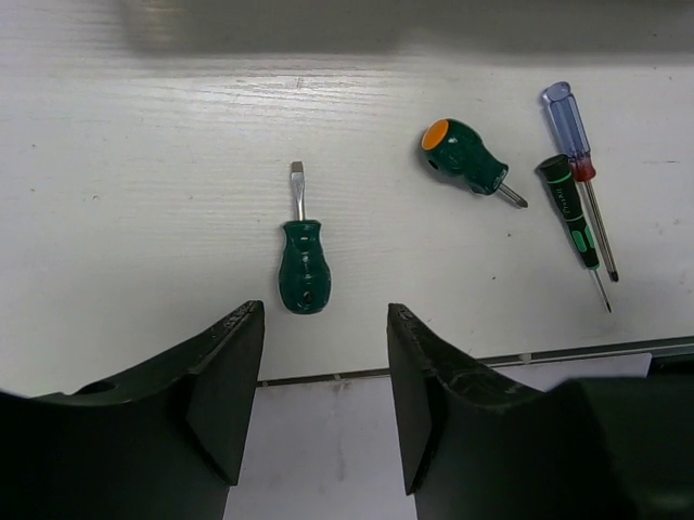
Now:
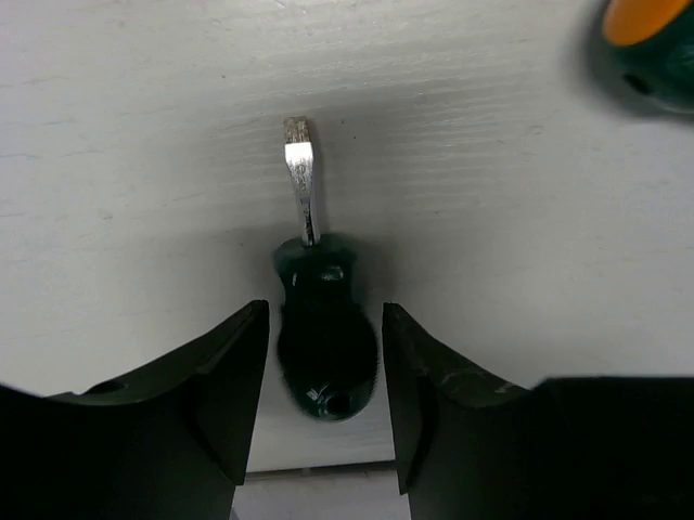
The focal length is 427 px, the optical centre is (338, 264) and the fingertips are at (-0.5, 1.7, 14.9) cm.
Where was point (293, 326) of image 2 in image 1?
[288, 260]
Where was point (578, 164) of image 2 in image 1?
[417, 200]
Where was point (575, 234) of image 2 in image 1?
[417, 233]
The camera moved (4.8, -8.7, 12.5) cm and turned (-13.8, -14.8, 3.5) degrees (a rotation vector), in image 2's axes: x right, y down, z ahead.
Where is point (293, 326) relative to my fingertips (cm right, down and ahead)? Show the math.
In image 1: (288, 260)
Lens distortion: small
Without the rotation = (288, 260) rotated by (13.8, 14.8, -3.5) degrees = (396, 154)
Disparity in y = 154 − 326 = -172 px
Pixels from centre = 154 − 264 = -110 px
Depth = (focal length × move down − pixels from centre × move ahead) / disparity = (427 × (-8.7) − (-110) × 12.5) / (-172) = (-3714.9 − (-1375)) / (-172) = -2339.9 / (-172) = 13.6 cm
Right of the camera = (x − centre x) × depth / focal length = (293 − 338) × 13.6 / 427 = -1.4 cm
Down from the camera = (y − centre y) × depth / focal length = (326 − 264) × 13.6 / 427 = 2.0 cm
From the fingertips = (right, down, depth) − fingertips = (-1.4, 2.0, 13.6) − (-0.5, 1.7, 14.9) = (-0.9, 0.3, -1.3) cm
Would the fingertips close on that exact spot? yes
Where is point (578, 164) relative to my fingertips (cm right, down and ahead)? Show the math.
In image 1: (417, 200)
Lens distortion: small
Without the rotation = (417, 200) rotated by (13.8, 14.8, -3.5) degrees = (543, 67)
Disparity in y = 67 − 164 = -97 px
Pixels from centre = 67 − 264 = -197 px
Depth = (focal length × move down − pixels from centre × move ahead) / disparity = (427 × (-8.7) − (-197) × 12.5) / (-97) = (-3714.9 − (-2462.5)) / (-97) = -1252.4 / (-97) = 12.9 cm
Right of the camera = (x − centre x) × depth / focal length = (578 − 338) × 12.9 / 427 = 7.3 cm
Down from the camera = (y − centre y) × depth / focal length = (164 − 264) × 12.9 / 427 = -3.0 cm
From the fingertips = (right, down, depth) − fingertips = (7.3, -3.0, 12.9) − (-0.5, 1.7, 14.9) = (7.8, -4.7, -2.0) cm
Would the fingertips close on that exact spot? no
